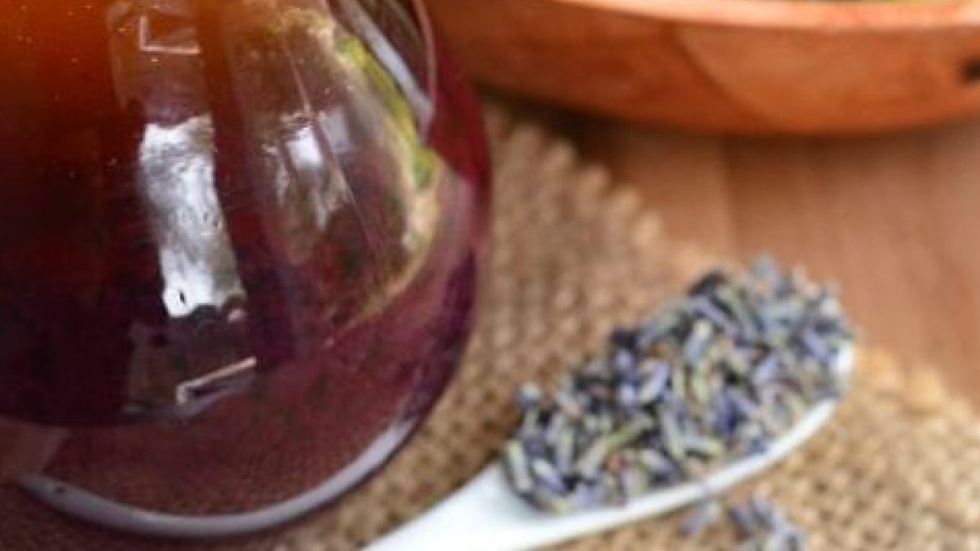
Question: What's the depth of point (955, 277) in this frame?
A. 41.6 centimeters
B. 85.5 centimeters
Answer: A

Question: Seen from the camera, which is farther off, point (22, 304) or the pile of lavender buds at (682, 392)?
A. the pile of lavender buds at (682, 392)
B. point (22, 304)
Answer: A

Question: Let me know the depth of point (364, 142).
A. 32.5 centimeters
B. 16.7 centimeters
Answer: A

